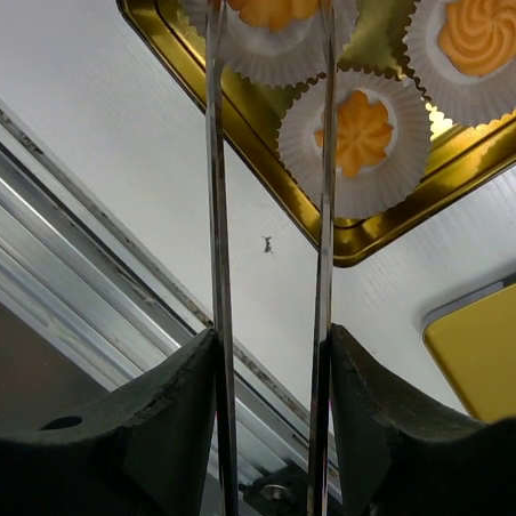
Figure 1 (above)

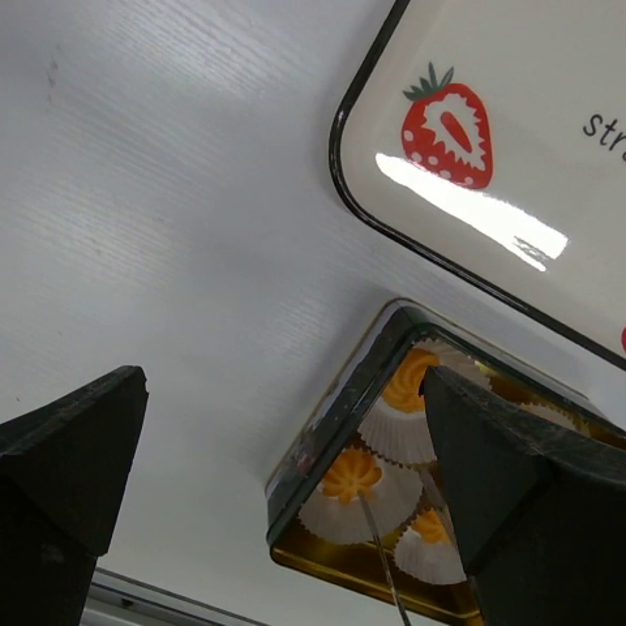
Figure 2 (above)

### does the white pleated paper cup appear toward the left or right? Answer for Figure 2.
right

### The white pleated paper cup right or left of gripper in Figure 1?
right

